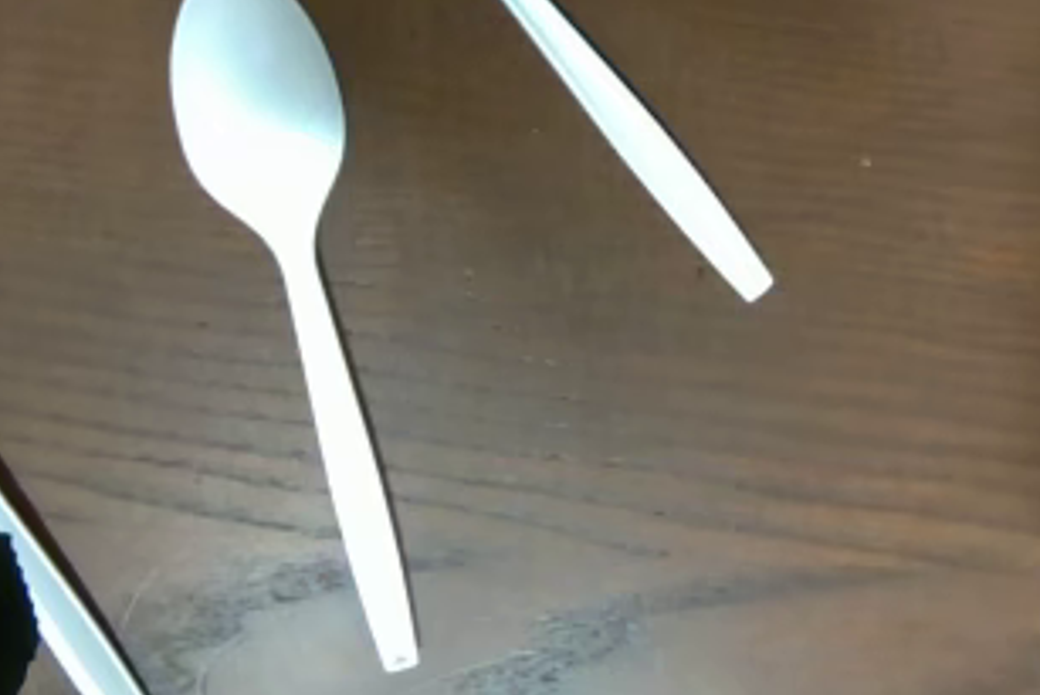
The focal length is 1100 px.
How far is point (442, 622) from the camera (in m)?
0.26
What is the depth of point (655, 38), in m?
0.26
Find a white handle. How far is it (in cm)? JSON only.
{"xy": [340, 425], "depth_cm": 25.6}
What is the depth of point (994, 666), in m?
0.27
